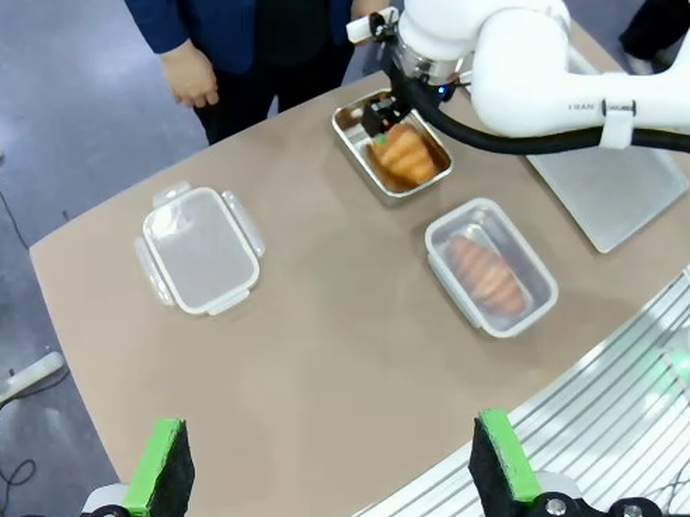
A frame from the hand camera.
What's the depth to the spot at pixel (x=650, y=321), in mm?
880 millimeters.

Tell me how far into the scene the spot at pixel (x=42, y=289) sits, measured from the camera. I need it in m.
0.699 meters.

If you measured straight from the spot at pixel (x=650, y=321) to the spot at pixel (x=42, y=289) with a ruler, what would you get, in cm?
109.6 centimeters.

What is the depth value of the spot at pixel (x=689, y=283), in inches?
36.1 inches.

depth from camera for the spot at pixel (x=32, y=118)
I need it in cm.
190.3 centimeters.

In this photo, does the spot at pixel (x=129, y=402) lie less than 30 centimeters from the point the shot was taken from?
No.

